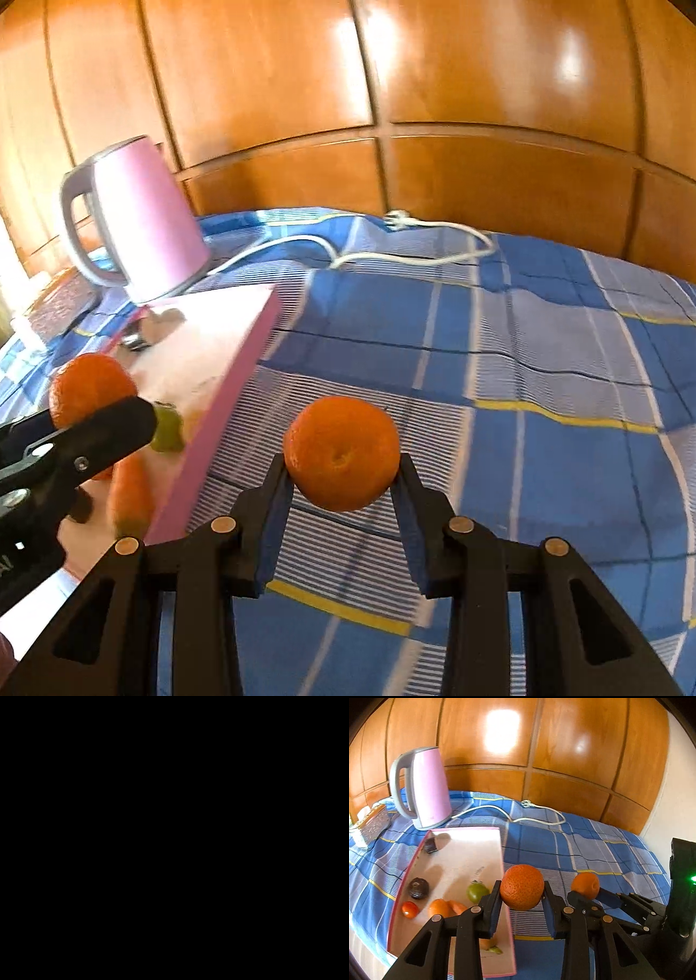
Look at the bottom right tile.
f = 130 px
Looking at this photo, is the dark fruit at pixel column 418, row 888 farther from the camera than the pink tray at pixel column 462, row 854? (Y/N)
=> N
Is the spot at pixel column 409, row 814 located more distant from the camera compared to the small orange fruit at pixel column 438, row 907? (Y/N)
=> Y
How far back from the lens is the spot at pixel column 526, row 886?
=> approx. 9.6 centimetres
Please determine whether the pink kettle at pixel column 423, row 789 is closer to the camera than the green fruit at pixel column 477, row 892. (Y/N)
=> N
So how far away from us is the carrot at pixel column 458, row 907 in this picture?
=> approx. 16.6 centimetres
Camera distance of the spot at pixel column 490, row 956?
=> approx. 13.3 centimetres
